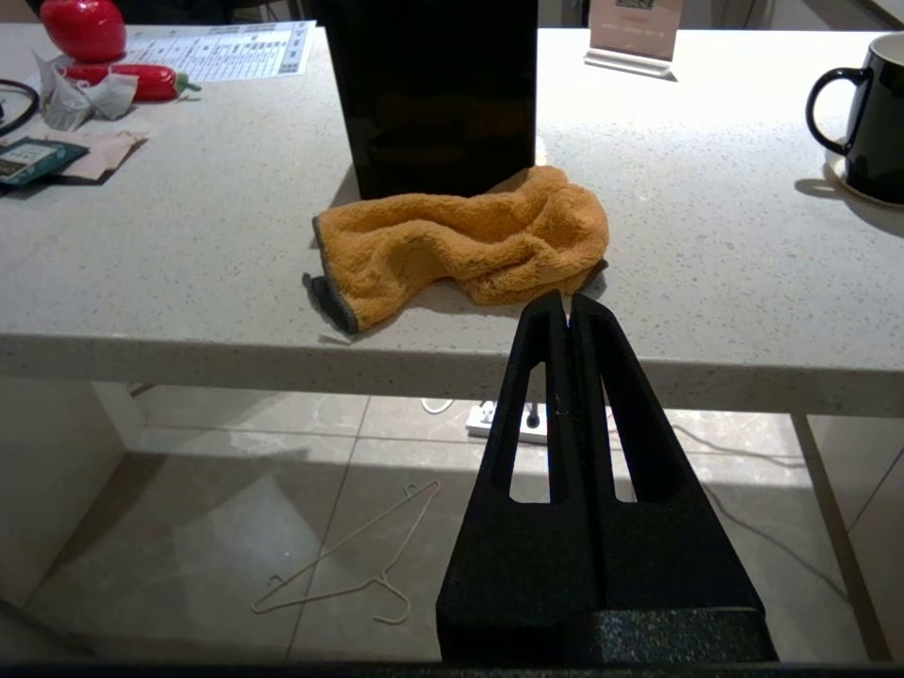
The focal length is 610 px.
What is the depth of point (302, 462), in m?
1.48
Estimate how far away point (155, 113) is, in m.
0.59
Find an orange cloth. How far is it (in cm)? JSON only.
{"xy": [461, 246], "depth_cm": 35.6}
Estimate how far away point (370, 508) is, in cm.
138.1
